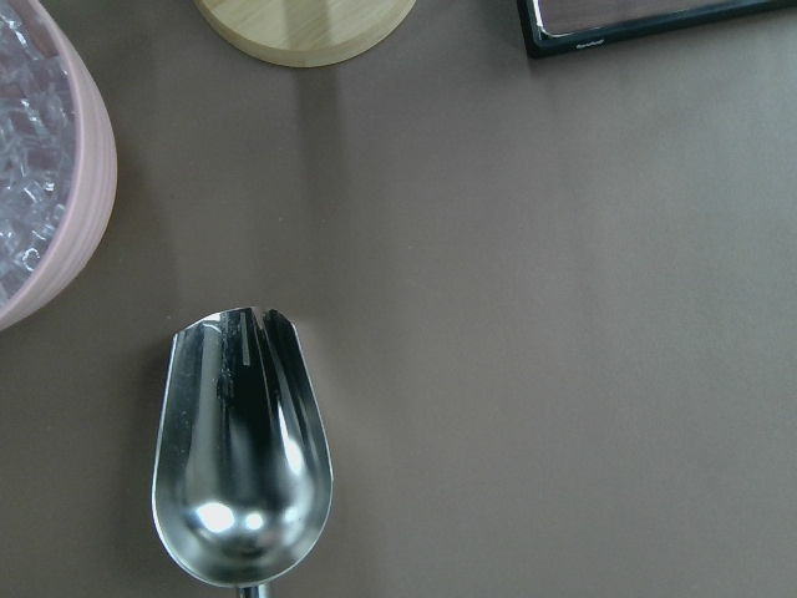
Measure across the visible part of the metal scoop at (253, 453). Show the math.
Real size: about 9.4 cm
Endpoints: (157, 444), (328, 460)
Size in pixels = sqrt((328 - 157)^2 + (460 - 444)^2) = 172 px
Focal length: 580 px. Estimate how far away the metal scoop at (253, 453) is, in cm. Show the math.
Distance from the camera = focal length * real size / size in pixels = 580 * 9.4 / 172 = 31.7 cm
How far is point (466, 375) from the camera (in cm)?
34.1
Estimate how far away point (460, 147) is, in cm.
34.3
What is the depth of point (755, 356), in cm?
33.6
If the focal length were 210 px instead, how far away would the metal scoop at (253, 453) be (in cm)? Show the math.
Distance from the camera = focal length * real size / size in pixels = 210 * 9.4 / 172 = 11.5 cm
